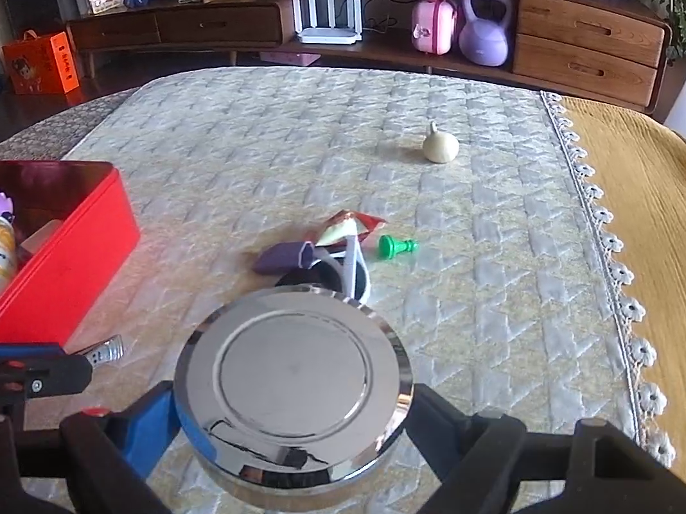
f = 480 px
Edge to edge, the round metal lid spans 2.2 inches.
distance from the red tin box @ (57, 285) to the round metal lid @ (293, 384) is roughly 8.5 inches
